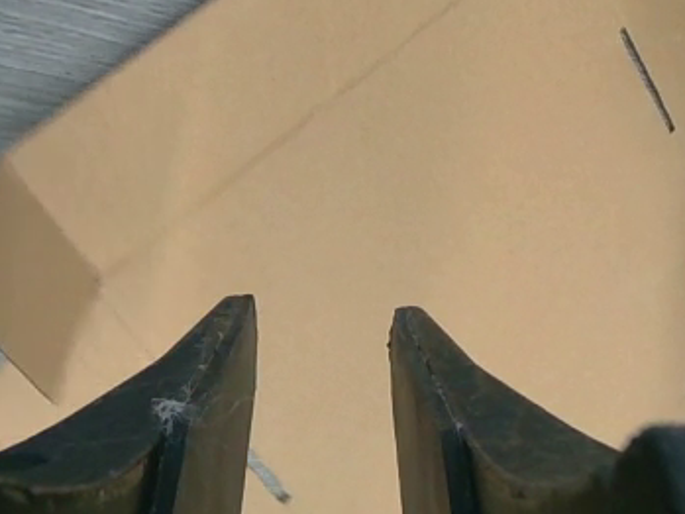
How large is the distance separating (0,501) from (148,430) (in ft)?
0.140

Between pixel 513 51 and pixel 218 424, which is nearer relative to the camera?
pixel 218 424

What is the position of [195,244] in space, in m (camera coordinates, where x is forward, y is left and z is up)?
(0.290, 0.056, 0.005)

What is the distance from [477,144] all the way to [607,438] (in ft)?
0.550

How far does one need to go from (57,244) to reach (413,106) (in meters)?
0.152

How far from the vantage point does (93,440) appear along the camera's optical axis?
80 mm

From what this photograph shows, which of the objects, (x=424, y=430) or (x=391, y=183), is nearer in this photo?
(x=424, y=430)

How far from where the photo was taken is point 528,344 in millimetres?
365

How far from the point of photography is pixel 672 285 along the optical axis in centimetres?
39.9

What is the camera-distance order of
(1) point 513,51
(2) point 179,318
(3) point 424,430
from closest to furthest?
(3) point 424,430, (2) point 179,318, (1) point 513,51

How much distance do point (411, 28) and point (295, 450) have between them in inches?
7.08

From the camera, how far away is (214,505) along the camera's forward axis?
9.3 centimetres

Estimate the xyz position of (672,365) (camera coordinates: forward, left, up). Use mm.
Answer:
(405, -171, -56)

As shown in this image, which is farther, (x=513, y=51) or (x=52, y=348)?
(x=513, y=51)

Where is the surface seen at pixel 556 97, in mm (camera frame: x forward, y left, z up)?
(353, -98, 74)

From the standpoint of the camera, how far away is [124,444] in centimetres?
7.9

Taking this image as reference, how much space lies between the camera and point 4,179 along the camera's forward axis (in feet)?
0.846

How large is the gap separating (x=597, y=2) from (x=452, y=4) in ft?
0.264

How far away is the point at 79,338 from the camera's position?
274 millimetres

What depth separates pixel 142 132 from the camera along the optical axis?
0.873 feet

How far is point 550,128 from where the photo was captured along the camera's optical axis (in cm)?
35.4

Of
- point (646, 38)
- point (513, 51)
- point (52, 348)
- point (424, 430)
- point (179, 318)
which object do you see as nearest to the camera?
point (424, 430)

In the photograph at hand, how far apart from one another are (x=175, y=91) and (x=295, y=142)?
54mm
